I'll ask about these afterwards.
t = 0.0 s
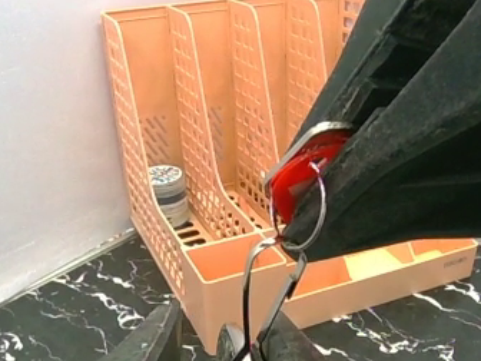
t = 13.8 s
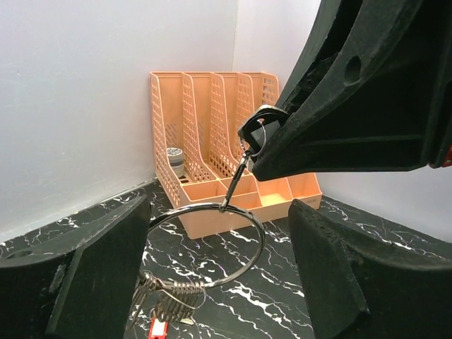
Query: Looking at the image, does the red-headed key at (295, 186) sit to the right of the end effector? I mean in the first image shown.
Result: Yes.
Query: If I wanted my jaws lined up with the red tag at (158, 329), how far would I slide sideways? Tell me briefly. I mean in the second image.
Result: Looks like 3.2 inches to the left.
